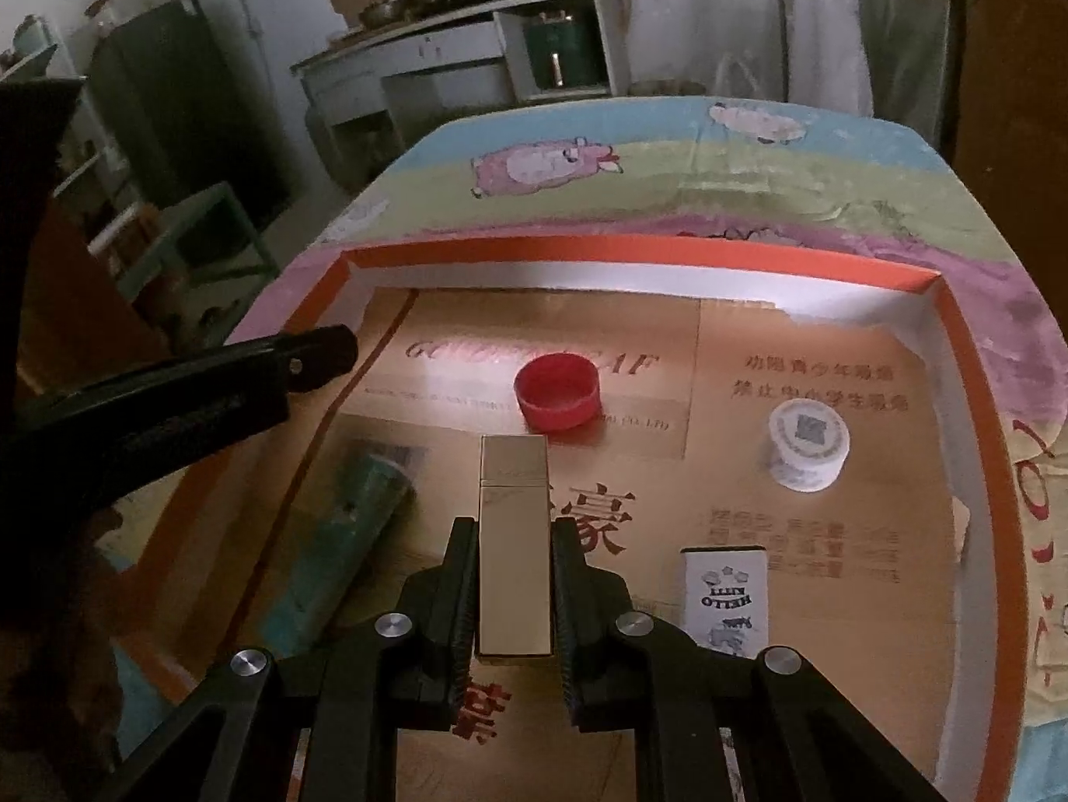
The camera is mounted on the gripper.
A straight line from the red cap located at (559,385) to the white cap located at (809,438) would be 9 centimetres long.
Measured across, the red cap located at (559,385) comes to 3 centimetres.
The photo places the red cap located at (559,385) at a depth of 17 centimetres.
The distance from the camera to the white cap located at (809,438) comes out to 13 centimetres.
